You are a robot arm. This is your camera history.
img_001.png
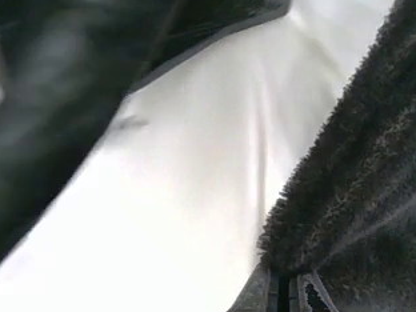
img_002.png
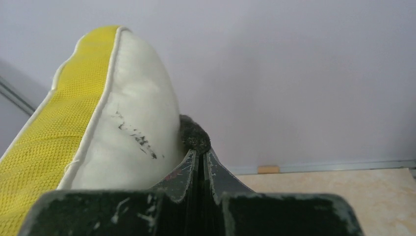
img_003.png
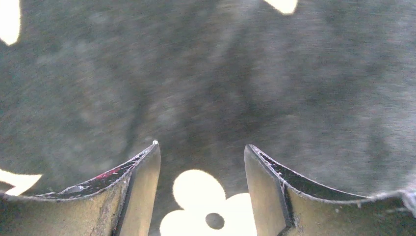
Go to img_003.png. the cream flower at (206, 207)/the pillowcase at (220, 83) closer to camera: the pillowcase
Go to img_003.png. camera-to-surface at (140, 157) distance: 11.5cm
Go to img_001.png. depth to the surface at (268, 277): 12.4cm
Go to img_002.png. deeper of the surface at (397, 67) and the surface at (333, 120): the surface at (333, 120)
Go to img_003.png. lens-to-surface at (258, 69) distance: 16.0cm
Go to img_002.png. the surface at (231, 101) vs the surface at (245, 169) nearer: the surface at (231, 101)
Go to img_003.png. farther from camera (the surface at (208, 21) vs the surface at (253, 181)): the surface at (208, 21)
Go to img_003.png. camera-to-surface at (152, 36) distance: 18.3cm
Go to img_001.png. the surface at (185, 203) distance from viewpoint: 32.1cm
